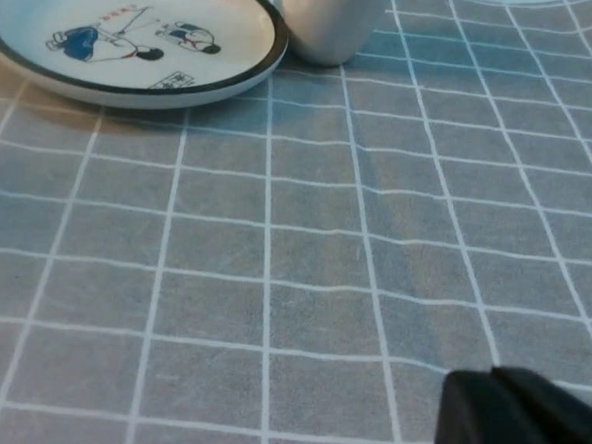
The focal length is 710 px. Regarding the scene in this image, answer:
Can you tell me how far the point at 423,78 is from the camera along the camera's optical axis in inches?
19.45

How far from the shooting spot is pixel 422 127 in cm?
44.5

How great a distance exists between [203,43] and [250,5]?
0.155ft

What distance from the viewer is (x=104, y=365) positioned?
27.0cm

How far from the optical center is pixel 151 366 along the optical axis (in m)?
0.27

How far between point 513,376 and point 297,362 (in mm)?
186

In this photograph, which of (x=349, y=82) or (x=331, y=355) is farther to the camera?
(x=349, y=82)

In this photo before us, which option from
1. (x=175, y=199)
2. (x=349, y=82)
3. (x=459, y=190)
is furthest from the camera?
(x=349, y=82)

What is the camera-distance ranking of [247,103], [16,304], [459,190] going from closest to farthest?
1. [16,304]
2. [459,190]
3. [247,103]

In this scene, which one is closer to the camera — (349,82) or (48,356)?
(48,356)

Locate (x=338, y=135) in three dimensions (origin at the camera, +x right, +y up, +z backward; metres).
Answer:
(0.025, 0.051, -0.423)

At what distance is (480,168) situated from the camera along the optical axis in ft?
1.38

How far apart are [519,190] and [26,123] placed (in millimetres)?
277

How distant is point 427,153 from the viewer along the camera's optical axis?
42.4 centimetres

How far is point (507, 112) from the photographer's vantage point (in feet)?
1.56

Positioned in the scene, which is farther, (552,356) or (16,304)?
(552,356)

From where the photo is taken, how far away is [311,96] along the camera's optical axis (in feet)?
1.49

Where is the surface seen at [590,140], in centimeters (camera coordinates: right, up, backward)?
(18.3, 5.1, -46.6)

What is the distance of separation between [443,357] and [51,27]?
32.1cm

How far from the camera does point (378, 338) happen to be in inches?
12.05

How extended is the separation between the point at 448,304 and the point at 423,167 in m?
0.11

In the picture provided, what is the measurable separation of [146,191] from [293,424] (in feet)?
0.48

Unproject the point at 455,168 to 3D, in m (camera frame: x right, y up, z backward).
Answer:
(0.091, 0.030, -0.417)
